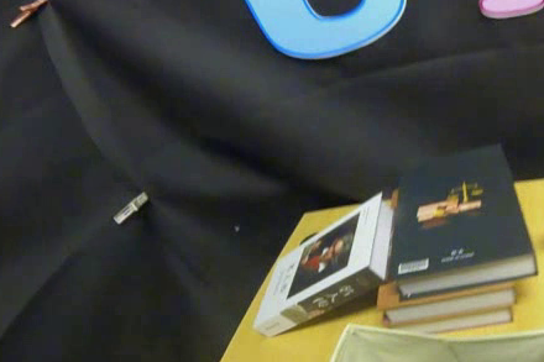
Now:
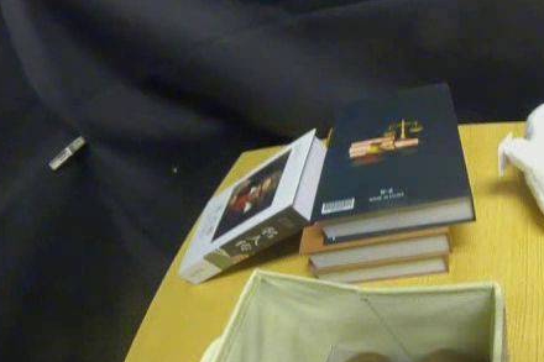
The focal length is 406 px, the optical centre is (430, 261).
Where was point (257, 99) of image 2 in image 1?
[319, 161]
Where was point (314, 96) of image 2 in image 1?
[375, 159]
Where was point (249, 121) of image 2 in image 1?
[311, 182]
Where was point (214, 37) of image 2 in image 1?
[272, 101]
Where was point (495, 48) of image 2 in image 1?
[538, 105]
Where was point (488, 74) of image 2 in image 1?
[534, 129]
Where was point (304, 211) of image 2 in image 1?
[379, 271]
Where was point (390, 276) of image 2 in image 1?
[461, 327]
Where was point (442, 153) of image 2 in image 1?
[503, 214]
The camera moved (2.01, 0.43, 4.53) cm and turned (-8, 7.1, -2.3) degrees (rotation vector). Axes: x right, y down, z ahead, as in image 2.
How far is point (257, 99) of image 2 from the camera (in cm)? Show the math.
In image 1: (319, 161)
Lens distortion: too large to triangulate
Estimated depth ≈ 68.6 cm
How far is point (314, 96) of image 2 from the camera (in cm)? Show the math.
In image 1: (375, 159)
Lens distortion: too large to triangulate
Estimated depth ≈ 69.3 cm
